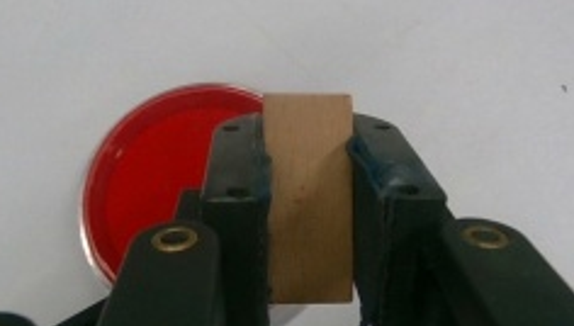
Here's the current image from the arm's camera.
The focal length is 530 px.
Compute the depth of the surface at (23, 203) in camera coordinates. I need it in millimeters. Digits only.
180
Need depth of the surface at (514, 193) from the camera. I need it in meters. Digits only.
0.177
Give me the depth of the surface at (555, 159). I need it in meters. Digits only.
0.181
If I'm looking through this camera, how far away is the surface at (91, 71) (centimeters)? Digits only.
19.6
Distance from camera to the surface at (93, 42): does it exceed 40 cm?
No
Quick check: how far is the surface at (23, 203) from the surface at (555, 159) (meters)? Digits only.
0.183
